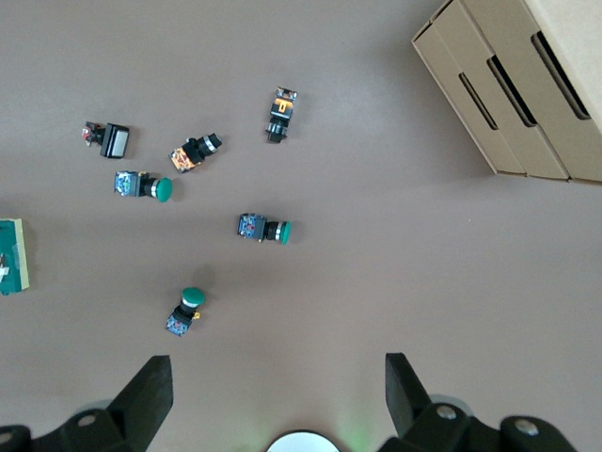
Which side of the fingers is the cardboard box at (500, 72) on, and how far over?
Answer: Around 8.9 in right.
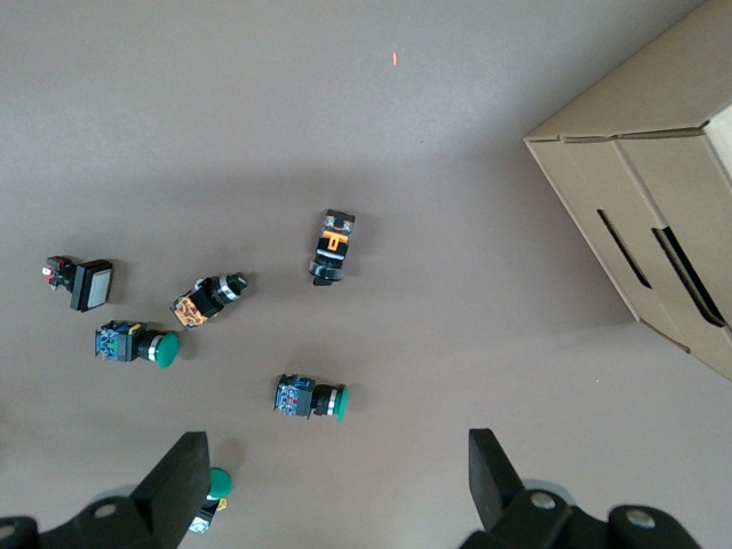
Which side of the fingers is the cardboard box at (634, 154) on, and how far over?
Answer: Around 6.8 in right.
